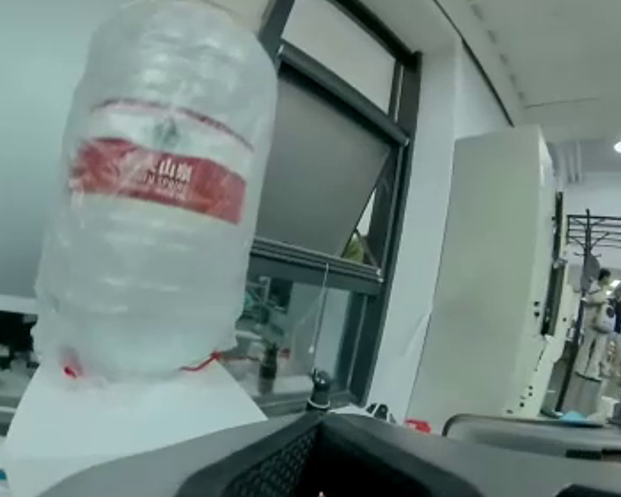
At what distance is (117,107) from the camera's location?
0.221 m

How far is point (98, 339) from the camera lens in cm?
21.9

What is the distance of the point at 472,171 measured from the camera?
3.749 ft

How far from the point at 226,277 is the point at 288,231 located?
34.71 inches

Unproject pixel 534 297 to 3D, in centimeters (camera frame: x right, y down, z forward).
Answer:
(91.4, 17.6, 88.4)

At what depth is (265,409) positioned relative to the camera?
1.048m

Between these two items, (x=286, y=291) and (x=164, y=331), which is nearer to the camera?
(x=164, y=331)

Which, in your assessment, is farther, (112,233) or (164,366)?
(164,366)

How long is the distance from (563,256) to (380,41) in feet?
5.491

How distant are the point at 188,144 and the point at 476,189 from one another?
1242mm

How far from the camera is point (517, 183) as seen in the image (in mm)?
958

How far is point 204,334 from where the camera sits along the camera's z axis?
0.315m

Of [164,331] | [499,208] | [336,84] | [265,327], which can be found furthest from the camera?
[265,327]

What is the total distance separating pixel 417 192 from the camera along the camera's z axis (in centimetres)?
137.5

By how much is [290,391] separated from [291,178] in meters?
1.045

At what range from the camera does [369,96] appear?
1400mm

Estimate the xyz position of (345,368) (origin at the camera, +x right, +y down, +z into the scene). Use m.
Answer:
(0.200, 0.688, 1.432)

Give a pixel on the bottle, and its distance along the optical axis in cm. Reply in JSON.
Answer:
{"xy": [162, 217], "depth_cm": 24.1}
